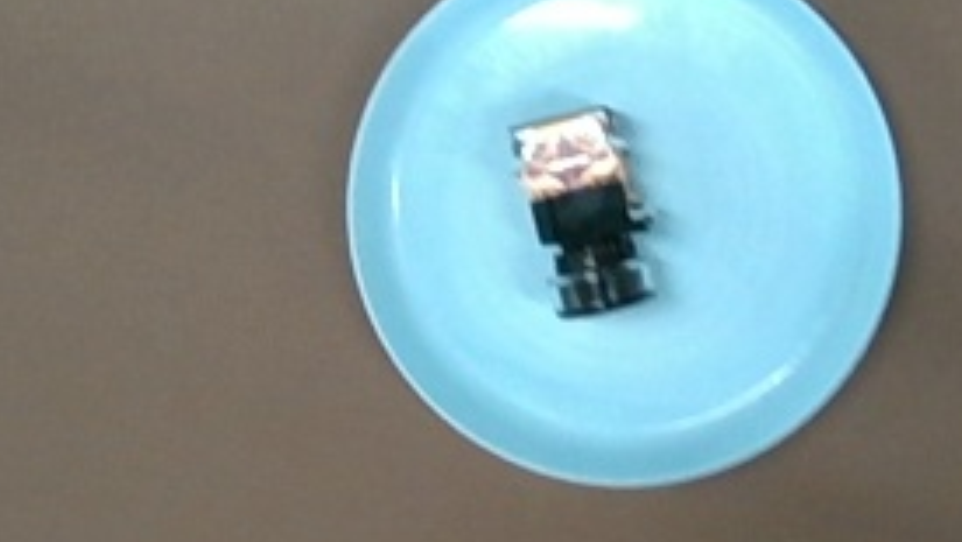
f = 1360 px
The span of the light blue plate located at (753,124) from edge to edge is 19 cm.
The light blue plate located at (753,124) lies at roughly 45 cm from the camera.
